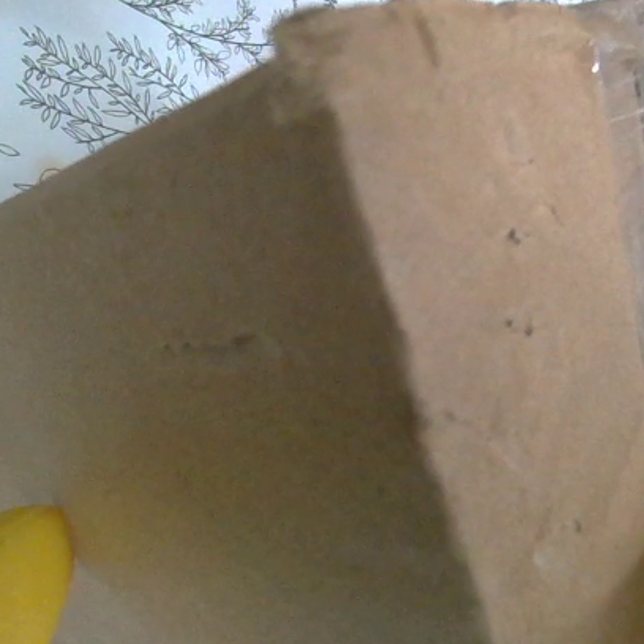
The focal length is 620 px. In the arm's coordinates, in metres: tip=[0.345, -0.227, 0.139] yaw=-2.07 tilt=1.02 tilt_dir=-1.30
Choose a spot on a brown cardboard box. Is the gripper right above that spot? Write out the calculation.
Brown cardboard box: at (359, 501)
Where the gripper would land: (373, 530)
Error right in the image: about -0.027 m
Error up in the image: about 0.009 m
Image right, in the arm's axes = (cos(yaw), sin(yaw)) = (cos(-2.07), sin(-2.07)) = (-0.479, -0.878)
Image up, in the arm's axes = (-sin(yaw), cos(yaw)) = (0.878, -0.479)
Move = error right * image right + error up * image up = -0.027 * (-0.479, -0.878) + 0.009 * (0.878, -0.479) = (0.021, 0.019) m
Target = tip + move = (0.345, -0.227) + (0.021, 0.019) = (0.366, -0.208) m
Distance to move = sqrt(0.021^2 + 0.019^2) = 0.028 m
Lined up (within 0.02 m)? 0.028 >= 0.02, so no
